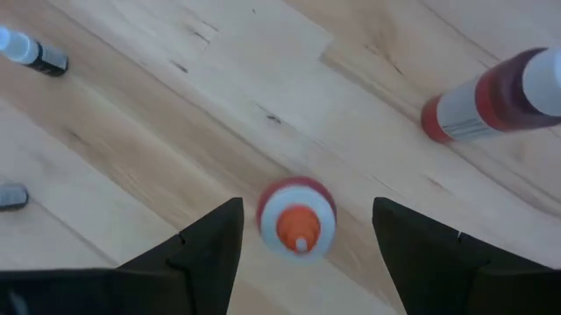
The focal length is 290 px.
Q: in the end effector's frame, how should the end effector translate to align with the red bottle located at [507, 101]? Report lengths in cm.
8.7 right and 3.6 up
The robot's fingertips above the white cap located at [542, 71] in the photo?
No.
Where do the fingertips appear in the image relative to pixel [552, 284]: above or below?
Above.
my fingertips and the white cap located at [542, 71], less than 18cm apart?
Yes.
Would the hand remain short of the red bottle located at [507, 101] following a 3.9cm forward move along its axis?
No.
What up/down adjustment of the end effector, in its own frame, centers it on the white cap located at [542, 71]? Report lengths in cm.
4.9 up
